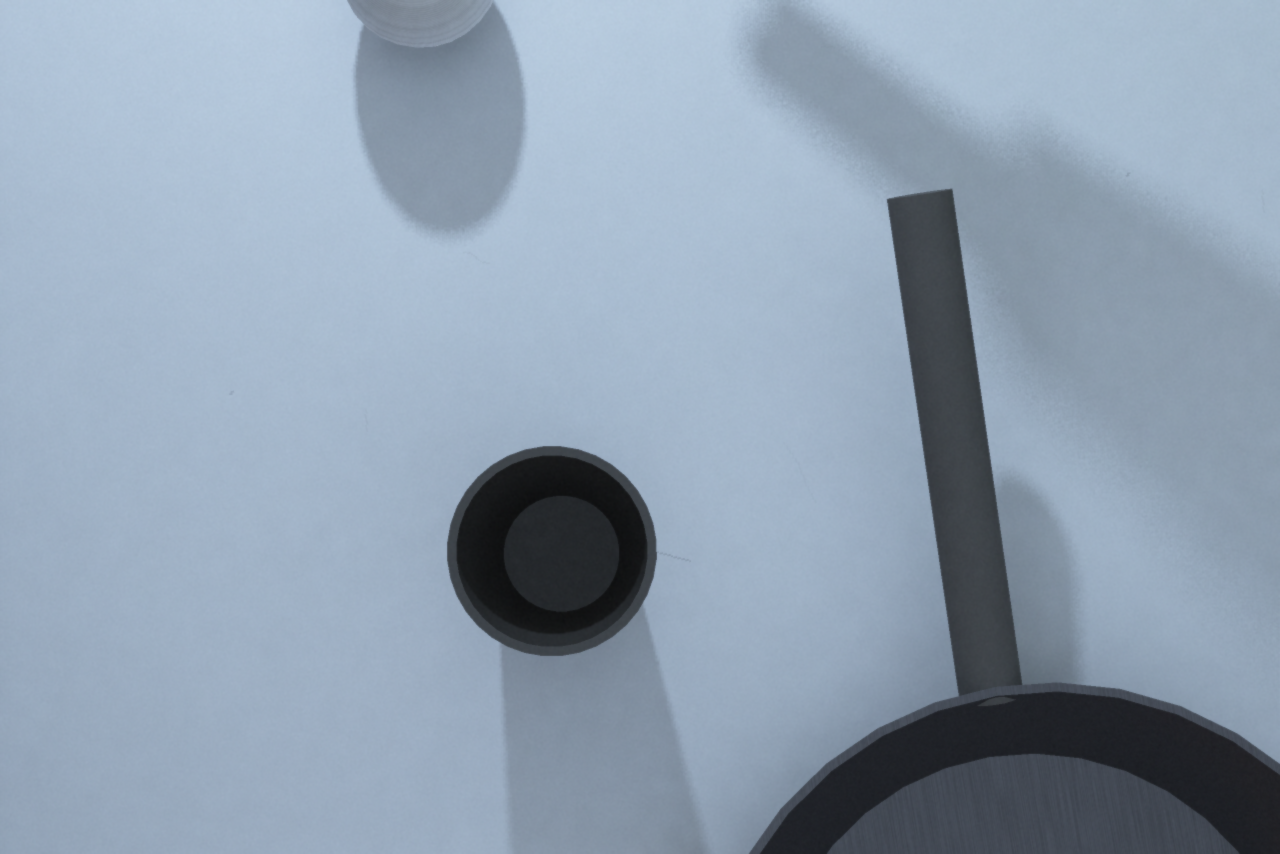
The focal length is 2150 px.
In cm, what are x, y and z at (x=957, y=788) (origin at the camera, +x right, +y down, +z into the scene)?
(11.2, 12.7, 75.6)

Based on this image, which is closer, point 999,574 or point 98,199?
point 999,574

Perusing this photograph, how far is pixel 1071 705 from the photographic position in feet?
2.380

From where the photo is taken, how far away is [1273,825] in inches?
28.88

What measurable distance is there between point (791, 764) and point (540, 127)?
0.246 meters

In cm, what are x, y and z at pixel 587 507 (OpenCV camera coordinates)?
(-1.9, 2.9, 76.4)

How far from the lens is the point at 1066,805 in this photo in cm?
75.6

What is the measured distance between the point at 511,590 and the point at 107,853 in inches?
6.74

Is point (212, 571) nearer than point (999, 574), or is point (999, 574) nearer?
point (999, 574)

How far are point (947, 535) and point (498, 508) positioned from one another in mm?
151

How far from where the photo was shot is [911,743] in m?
0.730

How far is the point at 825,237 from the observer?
0.774m

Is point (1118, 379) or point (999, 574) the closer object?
point (999, 574)

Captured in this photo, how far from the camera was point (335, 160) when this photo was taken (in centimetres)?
77.7

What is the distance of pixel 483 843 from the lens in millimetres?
760

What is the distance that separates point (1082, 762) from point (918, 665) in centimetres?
6.6

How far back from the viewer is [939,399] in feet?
2.323
